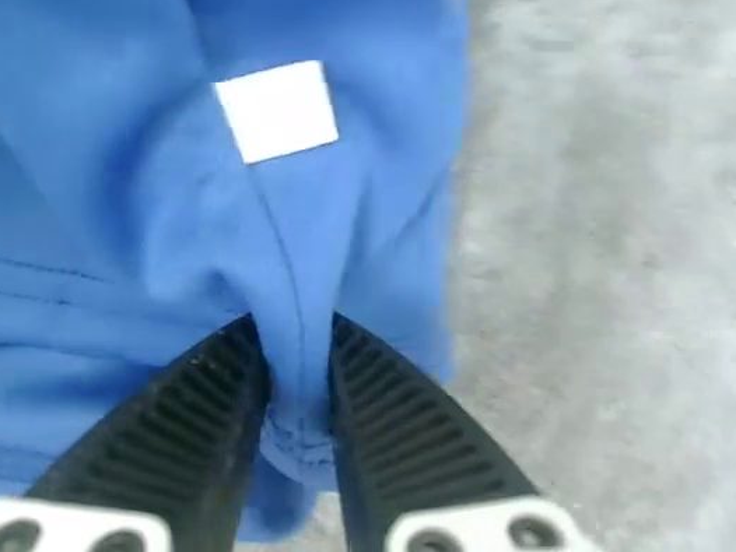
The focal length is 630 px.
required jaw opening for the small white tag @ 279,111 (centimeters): 2.1
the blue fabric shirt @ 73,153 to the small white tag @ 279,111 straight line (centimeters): 4.3
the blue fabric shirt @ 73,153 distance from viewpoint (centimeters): 12.9
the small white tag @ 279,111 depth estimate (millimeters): 131
